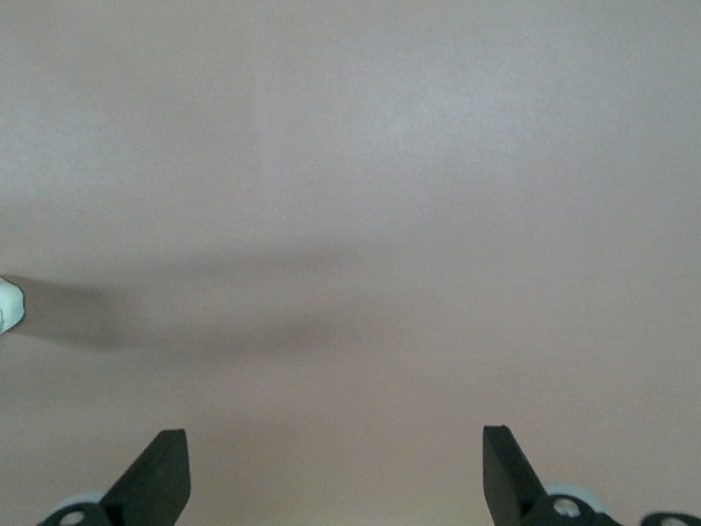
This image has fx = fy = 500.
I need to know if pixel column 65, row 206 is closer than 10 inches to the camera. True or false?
False

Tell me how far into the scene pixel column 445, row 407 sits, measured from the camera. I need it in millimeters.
Maybe 657 millimeters.

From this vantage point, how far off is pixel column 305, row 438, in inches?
26.4 inches or so.

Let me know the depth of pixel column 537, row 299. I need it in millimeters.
Pixel column 537, row 299 sits about 627 millimeters away.

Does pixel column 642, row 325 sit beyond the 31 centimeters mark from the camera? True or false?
True

